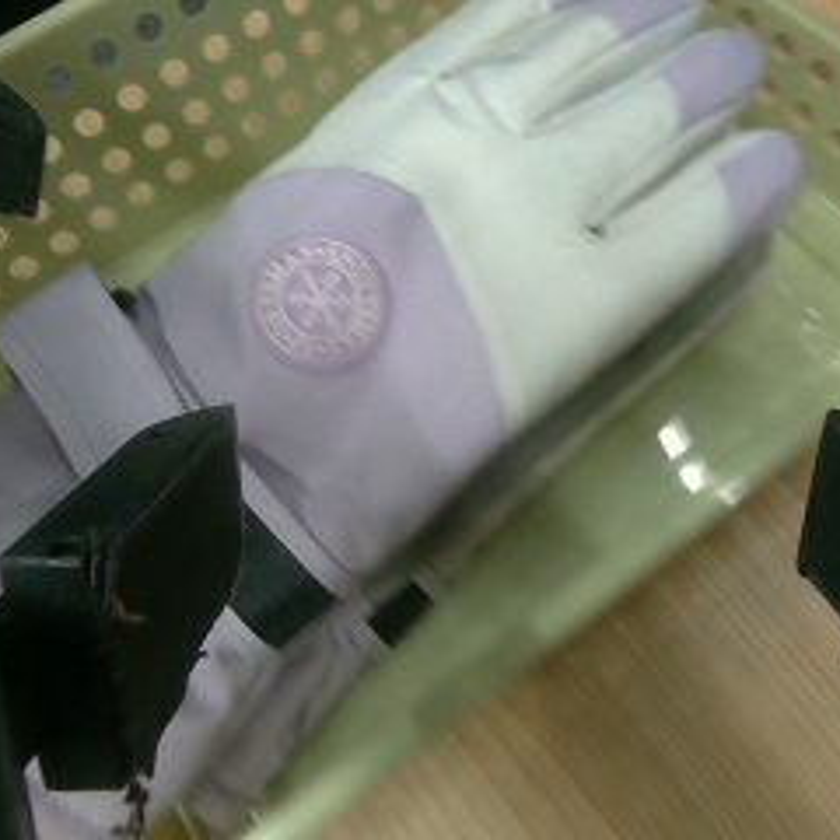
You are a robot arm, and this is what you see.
Tell me how wide the round snowflake logo is. In centimetres, please. Number only.
2.8
Report the depth value at the round snowflake logo. In centimetres, please. Number only.
16.4
